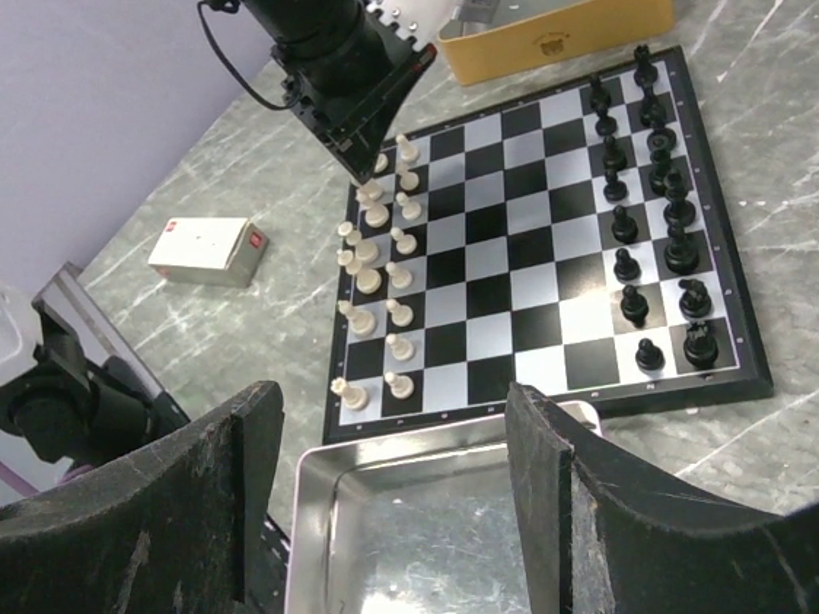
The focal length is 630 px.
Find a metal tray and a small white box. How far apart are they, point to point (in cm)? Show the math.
Metal tray: pixel (407, 570), depth: about 38.7 cm
Small white box: pixel (210, 250), depth: about 57.3 cm
Offset across the image: about 28.3 cm
Depth offset = 57.3 - 38.7 = 18.6 cm
Distance = sqrt(offset across the image^2 + depth offset^2) = sqrt(28.3^2 + 18.6^2) = 33.9 cm
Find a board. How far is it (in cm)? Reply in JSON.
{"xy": [515, 293], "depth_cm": 43.1}
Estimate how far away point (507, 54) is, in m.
0.541
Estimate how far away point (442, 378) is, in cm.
42.5
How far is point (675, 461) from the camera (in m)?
0.353
